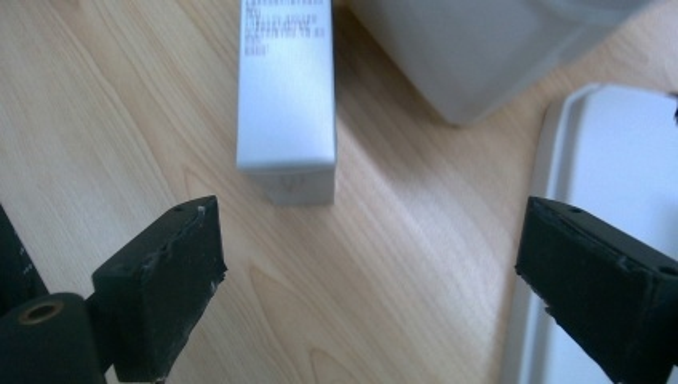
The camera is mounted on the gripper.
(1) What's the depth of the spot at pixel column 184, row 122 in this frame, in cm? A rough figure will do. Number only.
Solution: 22
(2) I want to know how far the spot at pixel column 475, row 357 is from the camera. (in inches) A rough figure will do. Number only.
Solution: 8
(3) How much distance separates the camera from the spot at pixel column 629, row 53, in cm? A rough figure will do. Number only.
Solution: 23
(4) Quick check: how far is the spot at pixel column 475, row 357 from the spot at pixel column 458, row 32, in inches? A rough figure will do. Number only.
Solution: 7
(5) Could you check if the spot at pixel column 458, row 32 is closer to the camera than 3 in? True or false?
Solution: False
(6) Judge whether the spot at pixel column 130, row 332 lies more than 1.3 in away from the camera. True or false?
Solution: True
